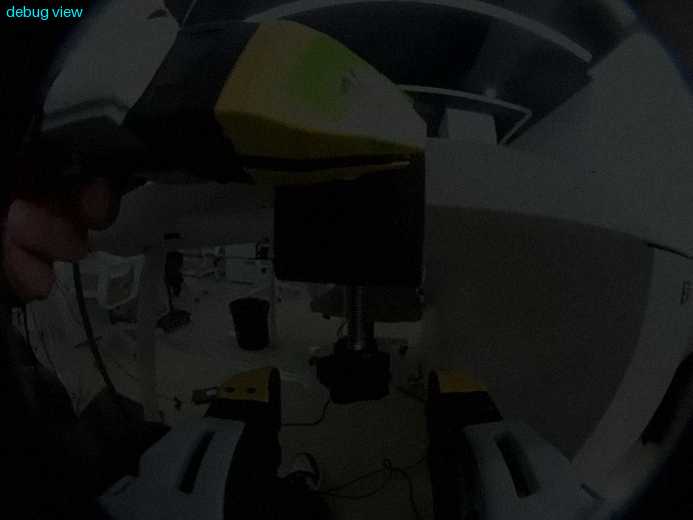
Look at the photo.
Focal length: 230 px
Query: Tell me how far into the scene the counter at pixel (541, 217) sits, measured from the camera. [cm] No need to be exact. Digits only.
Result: 6
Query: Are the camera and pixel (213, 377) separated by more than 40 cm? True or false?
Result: true
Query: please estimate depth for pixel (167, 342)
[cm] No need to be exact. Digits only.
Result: 102
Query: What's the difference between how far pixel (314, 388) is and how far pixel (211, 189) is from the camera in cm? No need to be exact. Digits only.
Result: 84
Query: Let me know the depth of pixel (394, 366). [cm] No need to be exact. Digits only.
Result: 111
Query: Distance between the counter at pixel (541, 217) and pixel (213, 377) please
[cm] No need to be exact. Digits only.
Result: 123
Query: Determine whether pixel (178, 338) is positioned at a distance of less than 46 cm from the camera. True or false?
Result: false
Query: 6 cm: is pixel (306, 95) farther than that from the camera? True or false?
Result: false
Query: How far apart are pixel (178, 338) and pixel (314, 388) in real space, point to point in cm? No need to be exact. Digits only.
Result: 101
